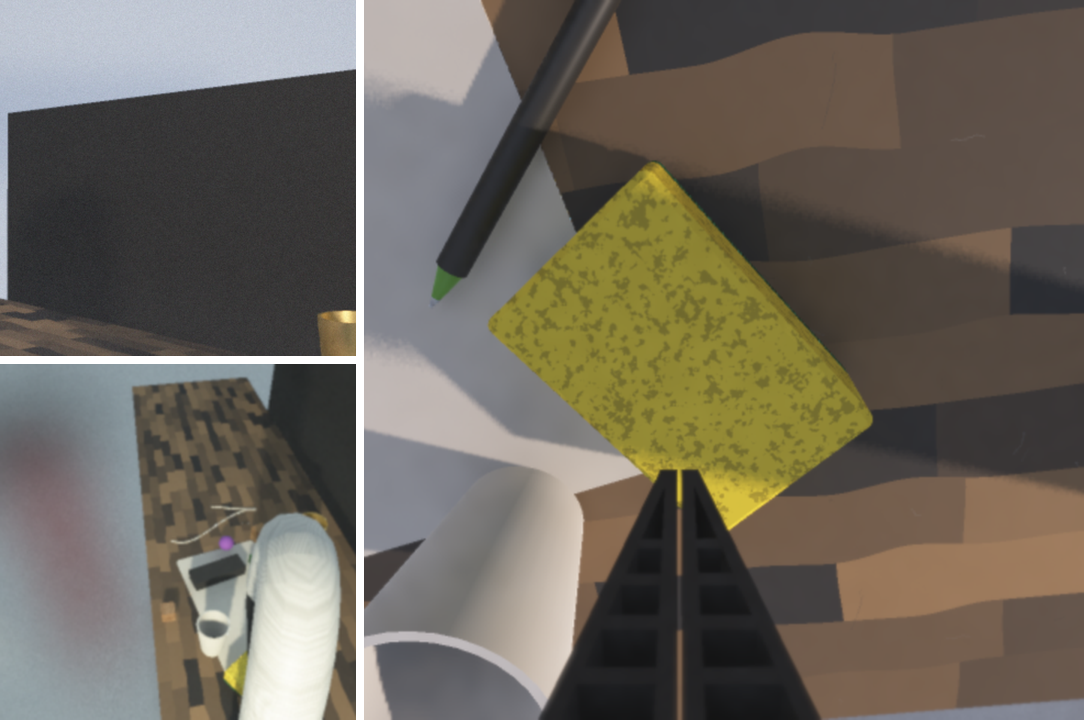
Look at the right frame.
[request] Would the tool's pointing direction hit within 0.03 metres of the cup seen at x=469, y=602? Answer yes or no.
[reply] no
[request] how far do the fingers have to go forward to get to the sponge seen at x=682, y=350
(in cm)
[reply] about 4.9 centimetres
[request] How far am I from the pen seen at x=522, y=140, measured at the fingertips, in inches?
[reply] about 4.6 inches
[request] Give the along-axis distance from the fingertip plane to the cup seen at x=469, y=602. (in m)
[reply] about 0.012 metres
